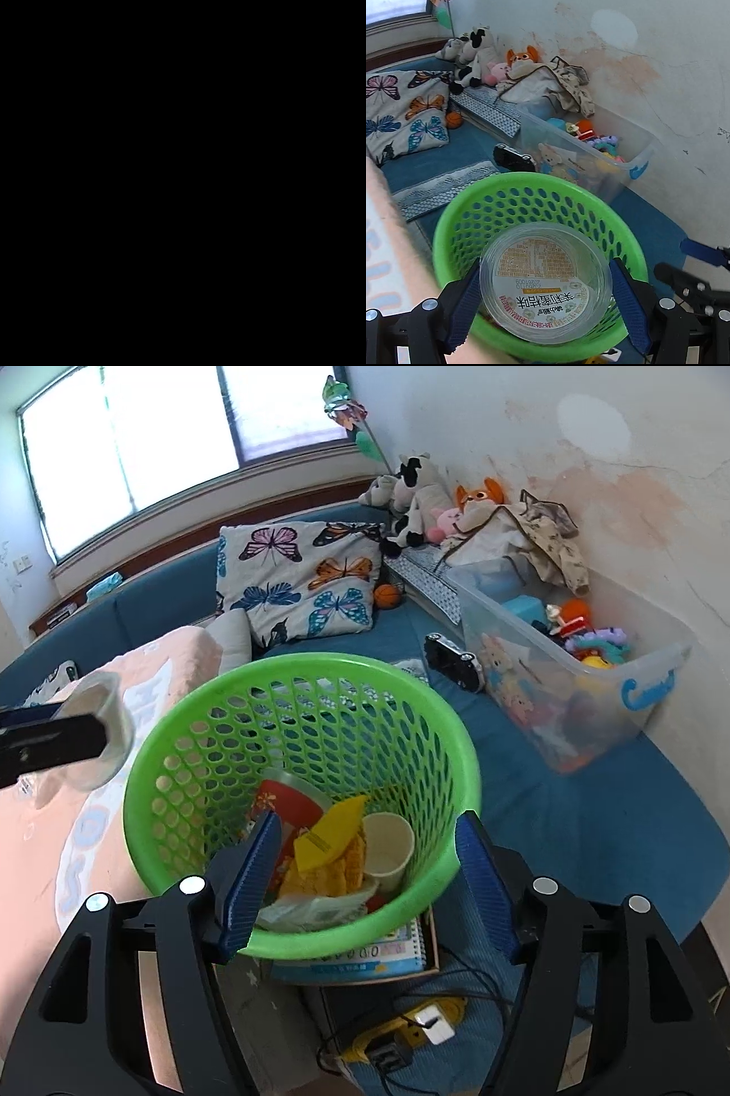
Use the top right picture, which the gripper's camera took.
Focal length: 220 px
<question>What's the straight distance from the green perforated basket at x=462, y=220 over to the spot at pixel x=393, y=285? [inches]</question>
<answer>5.0</answer>
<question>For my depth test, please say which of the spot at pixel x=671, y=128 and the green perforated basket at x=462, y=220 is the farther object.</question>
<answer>spot at pixel x=671, y=128</answer>
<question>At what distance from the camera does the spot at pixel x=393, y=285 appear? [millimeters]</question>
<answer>188</answer>
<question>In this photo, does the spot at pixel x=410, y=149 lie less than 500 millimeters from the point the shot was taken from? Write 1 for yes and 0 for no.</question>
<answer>0</answer>
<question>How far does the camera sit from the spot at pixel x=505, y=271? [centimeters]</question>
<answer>10.7</answer>
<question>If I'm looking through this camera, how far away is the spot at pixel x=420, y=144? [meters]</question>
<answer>0.838</answer>
